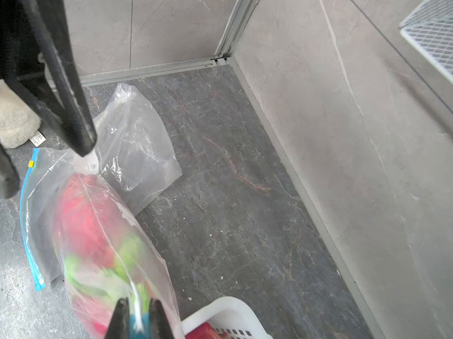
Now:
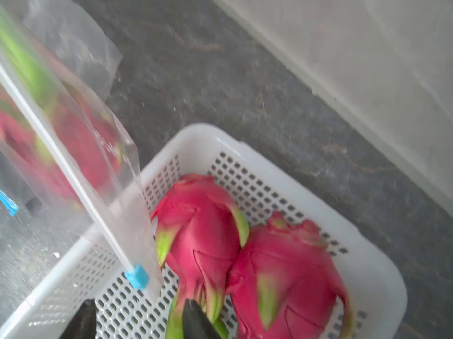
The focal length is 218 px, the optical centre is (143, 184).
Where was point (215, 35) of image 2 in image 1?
[265, 177]
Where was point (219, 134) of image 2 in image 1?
[250, 315]
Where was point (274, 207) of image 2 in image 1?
out of view
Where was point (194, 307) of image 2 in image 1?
on the gripper
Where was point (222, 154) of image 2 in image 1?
[248, 333]
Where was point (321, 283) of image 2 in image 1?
out of view
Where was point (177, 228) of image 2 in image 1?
out of view
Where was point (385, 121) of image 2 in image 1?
[396, 332]
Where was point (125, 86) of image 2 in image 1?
[173, 192]
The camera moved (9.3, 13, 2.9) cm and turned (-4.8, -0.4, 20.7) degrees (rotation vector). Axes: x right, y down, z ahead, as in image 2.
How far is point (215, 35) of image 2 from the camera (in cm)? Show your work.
Same point in image 1: (265, 177)
Lens distortion: small, but non-square pixels can throw off triangulation
Depth by eye ≈ 43.2 cm
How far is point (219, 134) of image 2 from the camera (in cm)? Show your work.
Same point in image 1: (250, 315)
Lens distortion: small, but non-square pixels can throw off triangulation
Depth by eye ≈ 25.8 cm
